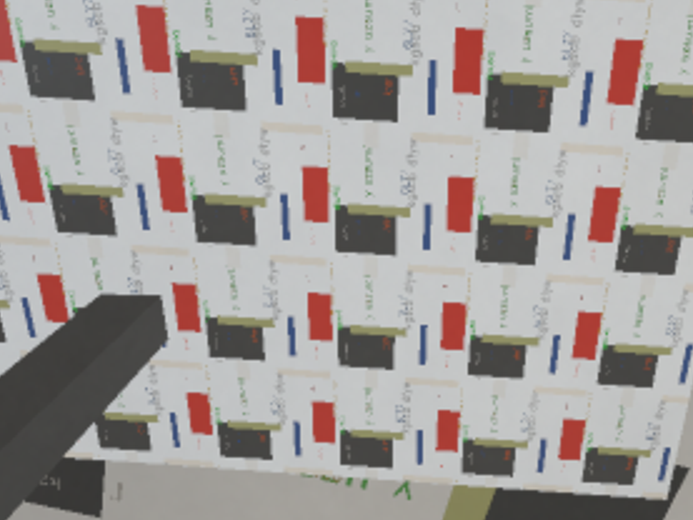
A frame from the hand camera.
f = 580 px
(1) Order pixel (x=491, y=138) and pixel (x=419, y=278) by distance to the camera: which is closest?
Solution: pixel (x=491, y=138)
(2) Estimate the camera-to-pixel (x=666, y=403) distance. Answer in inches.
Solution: 8.7 inches
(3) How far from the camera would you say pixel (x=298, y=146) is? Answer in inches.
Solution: 8.1 inches
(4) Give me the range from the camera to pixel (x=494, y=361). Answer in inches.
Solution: 9.1 inches
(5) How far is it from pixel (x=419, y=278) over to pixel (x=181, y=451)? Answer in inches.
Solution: 5.3 inches
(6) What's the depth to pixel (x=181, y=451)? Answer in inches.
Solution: 11.4 inches
